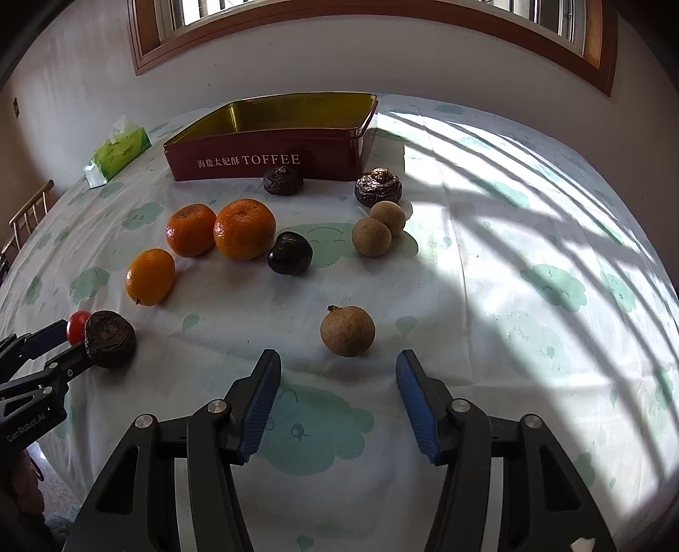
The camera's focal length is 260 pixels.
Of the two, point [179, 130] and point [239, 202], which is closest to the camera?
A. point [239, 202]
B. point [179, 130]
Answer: A
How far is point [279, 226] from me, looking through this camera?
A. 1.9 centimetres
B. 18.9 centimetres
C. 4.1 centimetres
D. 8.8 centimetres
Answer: B
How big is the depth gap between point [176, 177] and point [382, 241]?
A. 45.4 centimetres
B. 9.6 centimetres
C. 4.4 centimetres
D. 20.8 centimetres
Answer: B
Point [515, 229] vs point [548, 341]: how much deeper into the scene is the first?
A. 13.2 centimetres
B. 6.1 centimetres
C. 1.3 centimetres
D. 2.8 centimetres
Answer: B
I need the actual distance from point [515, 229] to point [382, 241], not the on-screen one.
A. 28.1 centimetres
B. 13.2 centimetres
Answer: B
